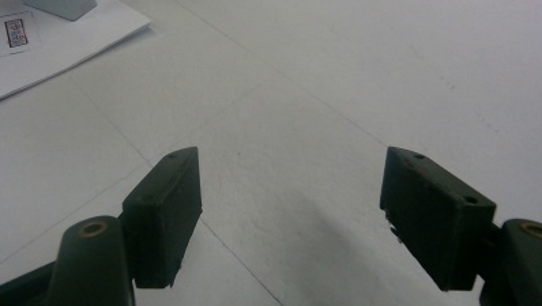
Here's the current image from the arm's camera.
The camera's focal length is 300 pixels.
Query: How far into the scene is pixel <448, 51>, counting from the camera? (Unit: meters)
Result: That's 0.208 meters.
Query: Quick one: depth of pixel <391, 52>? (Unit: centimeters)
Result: It's 20.1 centimeters away.
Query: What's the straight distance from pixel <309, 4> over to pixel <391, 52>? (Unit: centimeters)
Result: Around 7.3 centimeters, point to point.
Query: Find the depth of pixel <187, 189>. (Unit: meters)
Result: Looks like 0.085 meters.
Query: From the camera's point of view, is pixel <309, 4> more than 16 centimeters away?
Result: yes
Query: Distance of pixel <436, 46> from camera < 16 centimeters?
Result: no
